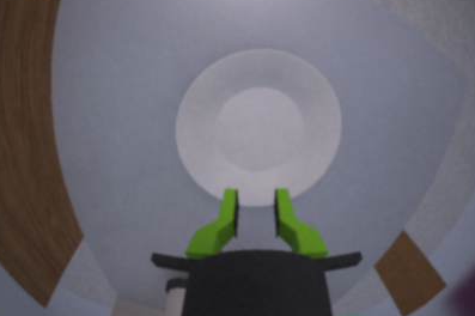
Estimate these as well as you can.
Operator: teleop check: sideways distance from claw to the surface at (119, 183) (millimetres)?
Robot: 177 mm left, more or less.
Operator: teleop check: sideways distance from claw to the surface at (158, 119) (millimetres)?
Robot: 101 mm left, more or less.
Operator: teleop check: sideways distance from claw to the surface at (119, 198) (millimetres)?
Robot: 186 mm left, more or less.
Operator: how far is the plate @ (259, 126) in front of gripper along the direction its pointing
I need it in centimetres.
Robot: That'd be 8.3 cm.
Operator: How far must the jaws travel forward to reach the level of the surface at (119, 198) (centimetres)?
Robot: 5.2 cm along the approach axis.
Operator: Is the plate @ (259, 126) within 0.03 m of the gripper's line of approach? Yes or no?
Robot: Yes
